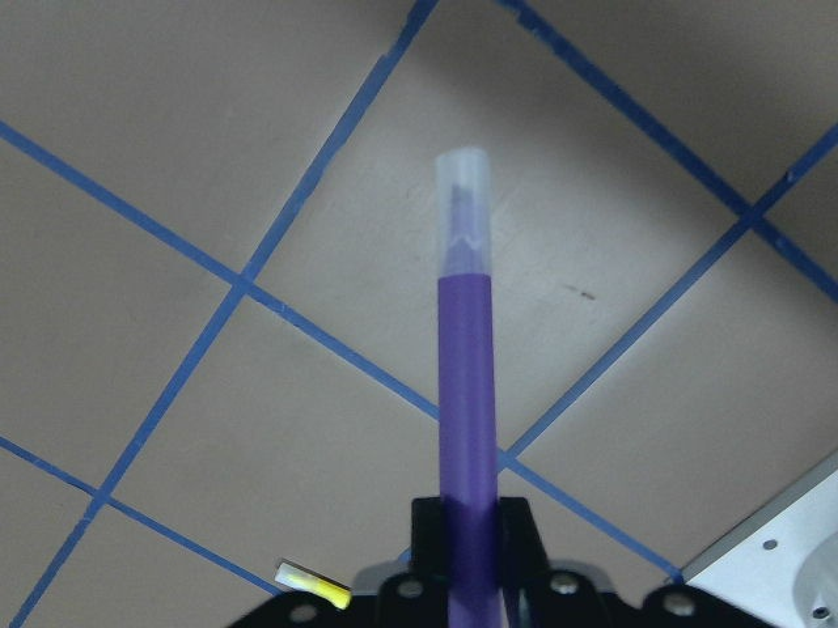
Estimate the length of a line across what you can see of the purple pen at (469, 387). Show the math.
Physical size: about 1.5 cm
Endpoints: (439, 388), (493, 387)
Size in pixels = sqrt((493 - 439)^2 + (388 - 387)^2) = 54 px
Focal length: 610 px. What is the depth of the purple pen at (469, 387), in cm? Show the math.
Distance = focal length * physical size / size in pixels = 610 * 1.5 / 54 = 16.9 cm
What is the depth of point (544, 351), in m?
0.432
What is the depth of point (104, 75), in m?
0.365
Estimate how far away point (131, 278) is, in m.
0.421
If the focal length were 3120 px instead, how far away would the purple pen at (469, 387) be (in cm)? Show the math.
Distance = focal length * physical size / size in pixels = 3120 * 1.5 / 54 = 86.7 cm
